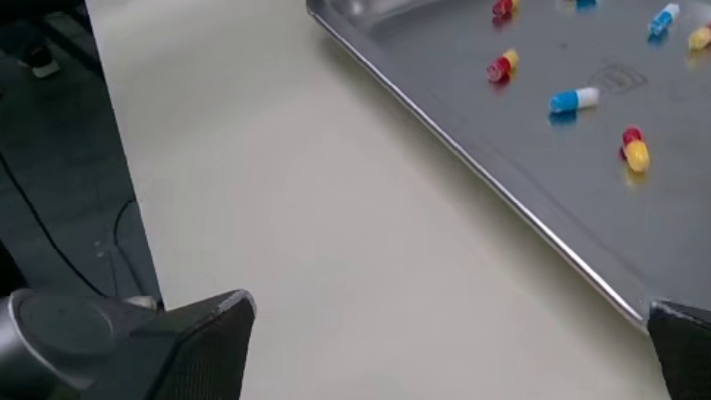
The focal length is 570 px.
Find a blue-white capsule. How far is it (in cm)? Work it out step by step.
Location: (582, 97)
Endpoints: (550, 105), (598, 95)
Size in pixels = √((598 - 550)² + (105 - 95)²) = 49 px
Physical size ≈ 2.1 cm
Distance = focal length × physical size / size in pixels = 570 × 2.1 / 49 = 24.4 cm
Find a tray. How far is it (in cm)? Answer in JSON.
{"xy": [654, 227], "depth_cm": 19.1}
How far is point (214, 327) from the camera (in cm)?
8.3
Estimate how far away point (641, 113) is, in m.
0.235
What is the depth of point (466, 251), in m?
0.194
